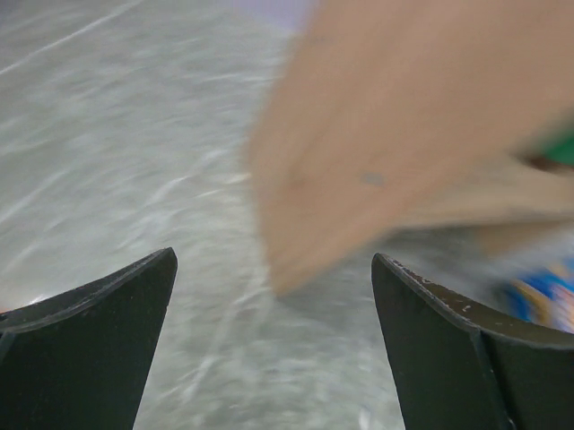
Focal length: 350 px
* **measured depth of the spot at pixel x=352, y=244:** 0.26 meters.
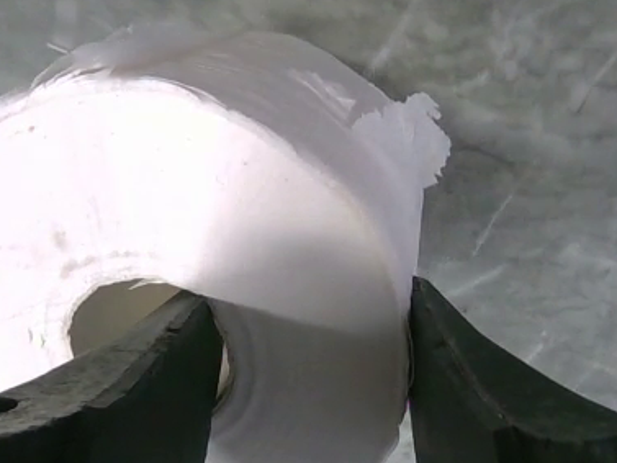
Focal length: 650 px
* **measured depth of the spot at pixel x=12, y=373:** 0.14 meters.
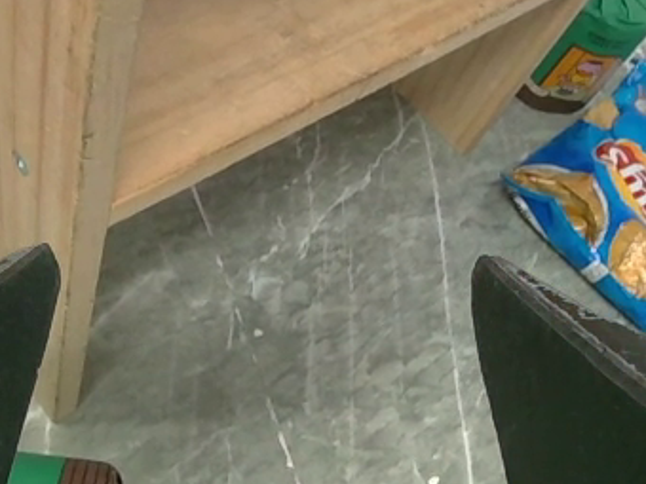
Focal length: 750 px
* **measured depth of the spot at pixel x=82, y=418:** 0.43 meters.
